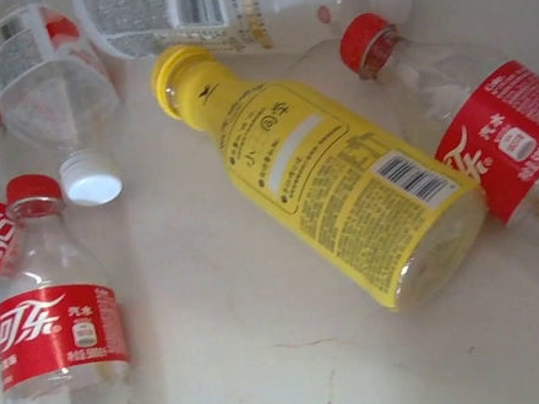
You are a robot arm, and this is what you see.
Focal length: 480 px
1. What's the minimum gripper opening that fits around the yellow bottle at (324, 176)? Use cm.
roughly 6.1 cm
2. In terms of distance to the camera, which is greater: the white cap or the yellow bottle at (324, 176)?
the white cap
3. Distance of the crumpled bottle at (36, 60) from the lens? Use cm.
roughly 28.1 cm
